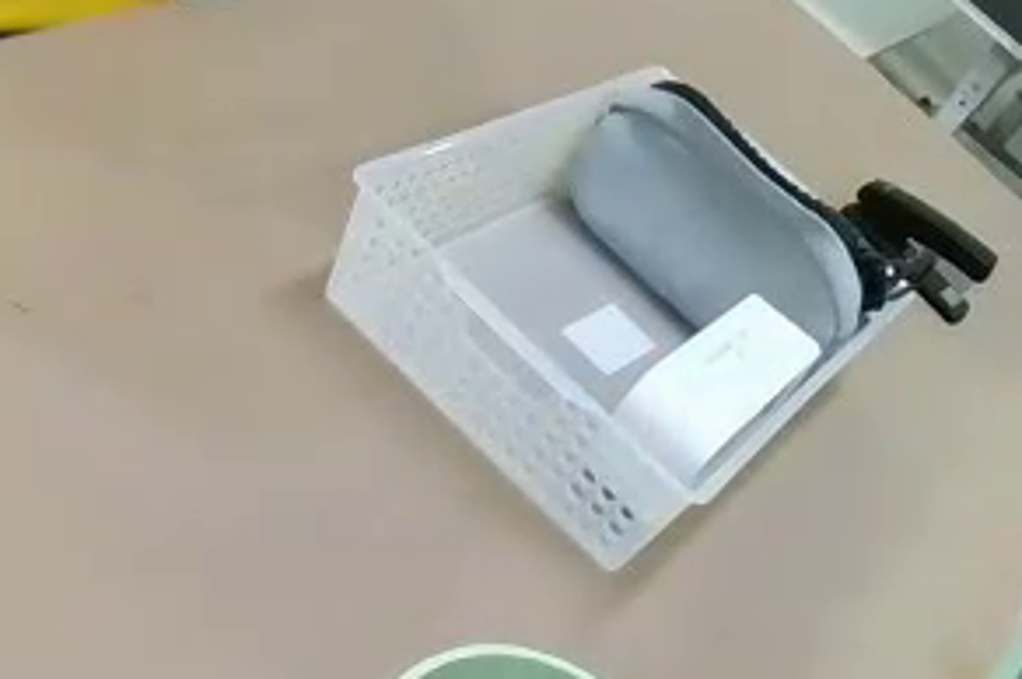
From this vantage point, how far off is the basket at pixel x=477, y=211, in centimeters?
68.3 centimeters or so.
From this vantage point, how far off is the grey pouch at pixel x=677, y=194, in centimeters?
70.4 centimeters or so.
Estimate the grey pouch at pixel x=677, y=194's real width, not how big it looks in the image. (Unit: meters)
I'd estimate 0.099 meters.
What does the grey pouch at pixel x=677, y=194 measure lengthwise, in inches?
7.2 inches, roughly.
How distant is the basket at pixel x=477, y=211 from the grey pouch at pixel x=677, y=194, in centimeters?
It's about 11.2 centimeters.
